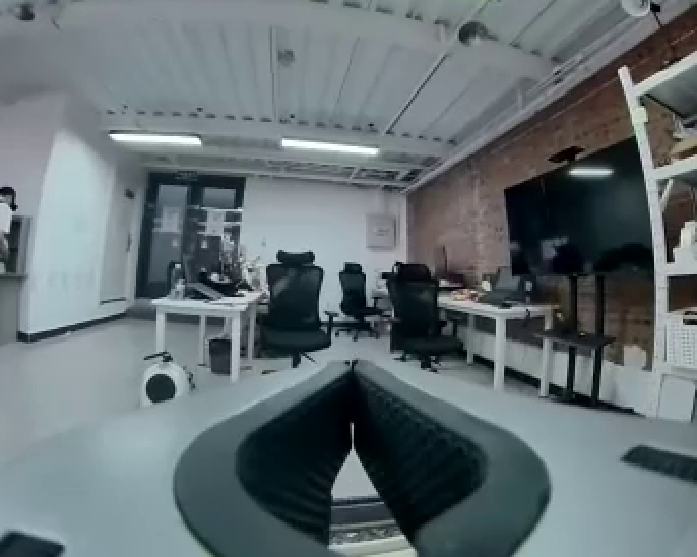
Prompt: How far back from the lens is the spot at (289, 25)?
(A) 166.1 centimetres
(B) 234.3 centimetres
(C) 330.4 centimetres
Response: (A)

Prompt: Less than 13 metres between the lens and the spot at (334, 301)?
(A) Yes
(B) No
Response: (A)

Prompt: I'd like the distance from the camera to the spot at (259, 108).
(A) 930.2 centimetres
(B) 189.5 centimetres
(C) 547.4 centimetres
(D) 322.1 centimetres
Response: (D)

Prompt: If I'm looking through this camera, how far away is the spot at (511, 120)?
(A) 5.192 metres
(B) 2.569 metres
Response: (B)

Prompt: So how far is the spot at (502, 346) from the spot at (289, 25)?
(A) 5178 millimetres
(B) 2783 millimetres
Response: (B)

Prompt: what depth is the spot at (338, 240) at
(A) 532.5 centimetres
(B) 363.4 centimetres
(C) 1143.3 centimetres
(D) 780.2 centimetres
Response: (A)

